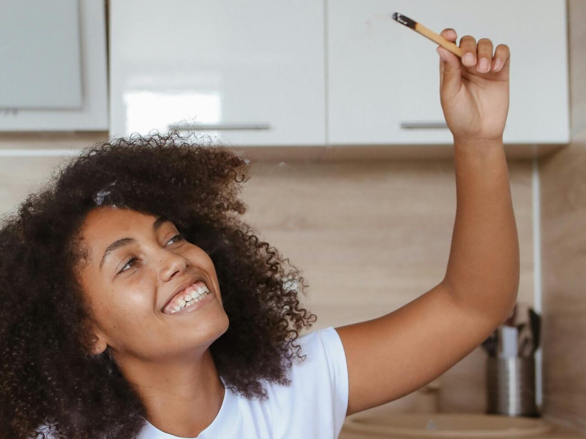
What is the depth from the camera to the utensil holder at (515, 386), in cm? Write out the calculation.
Edges: (511, 356), (511, 416)
Physical size parallel to the image plane ≈ 14.0 cm
Size in pixels = 416 − 356 = 60 px
Focal length ≈ 1070 px
Depth = focal length × physical size / size in pixels = 1070 × 14.0 / 60 = 249.7 cm
